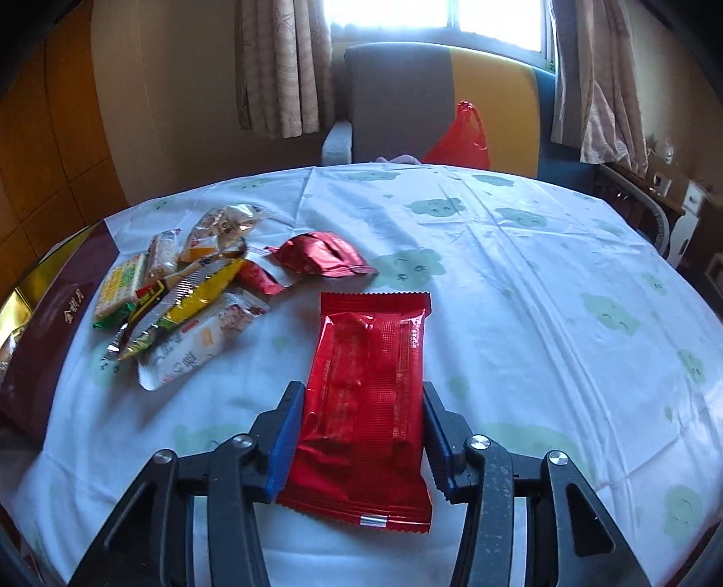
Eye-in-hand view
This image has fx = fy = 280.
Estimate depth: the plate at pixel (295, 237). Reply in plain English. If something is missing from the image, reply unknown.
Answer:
unknown
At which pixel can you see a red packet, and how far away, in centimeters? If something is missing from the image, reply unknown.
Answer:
(368, 384), 11.3 cm
